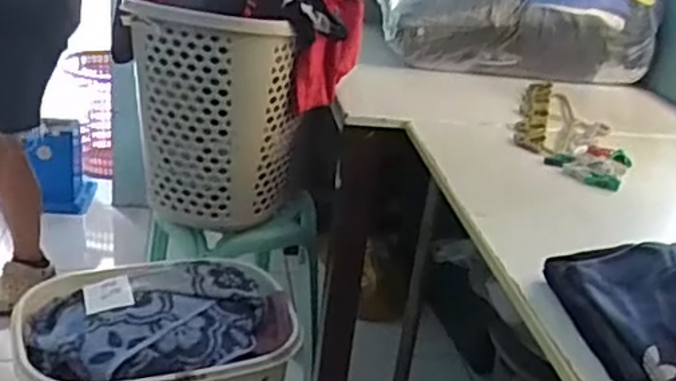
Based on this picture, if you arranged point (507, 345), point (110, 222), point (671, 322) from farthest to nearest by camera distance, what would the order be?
point (110, 222) → point (507, 345) → point (671, 322)

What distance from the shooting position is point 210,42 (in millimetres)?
1215

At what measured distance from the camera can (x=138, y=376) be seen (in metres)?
1.104

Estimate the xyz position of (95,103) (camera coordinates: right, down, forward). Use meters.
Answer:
(-0.797, -0.285, 2.541)

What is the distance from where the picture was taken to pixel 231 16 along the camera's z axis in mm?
1203

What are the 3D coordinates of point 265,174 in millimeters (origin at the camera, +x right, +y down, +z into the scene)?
(-130, -28, 1375)

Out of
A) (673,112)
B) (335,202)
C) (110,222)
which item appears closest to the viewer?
(335,202)

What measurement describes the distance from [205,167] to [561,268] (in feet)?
2.301

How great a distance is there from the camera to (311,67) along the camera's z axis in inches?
51.21

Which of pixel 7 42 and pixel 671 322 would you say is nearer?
pixel 671 322

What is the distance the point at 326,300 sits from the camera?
1.557m

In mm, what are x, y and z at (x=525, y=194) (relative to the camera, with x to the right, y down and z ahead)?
(291, 6, 1170)

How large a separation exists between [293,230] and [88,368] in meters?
0.494

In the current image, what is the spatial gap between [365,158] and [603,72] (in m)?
0.598

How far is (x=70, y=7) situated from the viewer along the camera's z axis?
5.374 ft

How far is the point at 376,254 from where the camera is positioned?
6.989 ft

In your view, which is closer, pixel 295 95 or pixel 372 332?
pixel 295 95

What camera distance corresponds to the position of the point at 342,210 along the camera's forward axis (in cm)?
141.9

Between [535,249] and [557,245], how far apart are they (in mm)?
33

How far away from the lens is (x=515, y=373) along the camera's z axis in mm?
1274

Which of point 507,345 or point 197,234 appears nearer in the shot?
point 507,345

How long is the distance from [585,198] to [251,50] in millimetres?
571

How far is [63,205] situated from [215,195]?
1.088 meters
